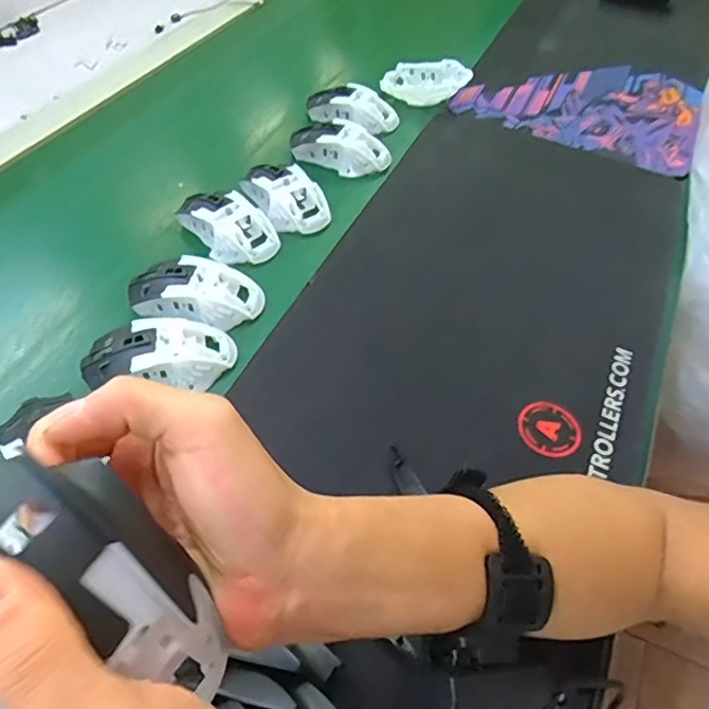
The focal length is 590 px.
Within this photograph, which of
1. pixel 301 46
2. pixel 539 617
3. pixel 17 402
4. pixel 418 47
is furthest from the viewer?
pixel 301 46

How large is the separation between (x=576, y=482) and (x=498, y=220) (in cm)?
30.1

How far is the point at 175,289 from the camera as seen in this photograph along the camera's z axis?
0.492m

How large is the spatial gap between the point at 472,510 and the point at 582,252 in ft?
1.261

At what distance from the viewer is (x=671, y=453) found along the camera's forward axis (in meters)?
0.661

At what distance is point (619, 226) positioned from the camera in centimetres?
58.4

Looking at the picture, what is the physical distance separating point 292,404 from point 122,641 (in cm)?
29.5

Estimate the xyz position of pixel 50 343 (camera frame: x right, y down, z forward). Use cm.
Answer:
(-25.6, -0.9, 49.6)

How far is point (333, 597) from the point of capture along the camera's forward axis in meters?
0.217

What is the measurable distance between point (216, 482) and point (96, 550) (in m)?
0.040

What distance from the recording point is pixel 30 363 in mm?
480

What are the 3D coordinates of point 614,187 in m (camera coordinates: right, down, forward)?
(0.280, -0.180, 0.636)

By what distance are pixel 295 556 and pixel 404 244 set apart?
38.2cm

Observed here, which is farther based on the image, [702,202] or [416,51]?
[416,51]

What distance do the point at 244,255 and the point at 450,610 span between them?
388mm

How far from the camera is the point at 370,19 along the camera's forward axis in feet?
4.590

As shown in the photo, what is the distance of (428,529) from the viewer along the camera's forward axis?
0.246 metres

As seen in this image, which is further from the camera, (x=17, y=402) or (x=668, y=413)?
(x=668, y=413)

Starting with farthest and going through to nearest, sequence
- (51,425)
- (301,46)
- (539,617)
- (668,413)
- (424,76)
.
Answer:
(301,46) > (424,76) > (668,413) > (539,617) > (51,425)

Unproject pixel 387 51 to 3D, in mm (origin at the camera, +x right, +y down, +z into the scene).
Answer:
(83, -751, 1463)

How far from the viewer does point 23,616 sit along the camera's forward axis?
0.148m

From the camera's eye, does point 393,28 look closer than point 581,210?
No

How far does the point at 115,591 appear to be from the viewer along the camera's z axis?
6.75 inches
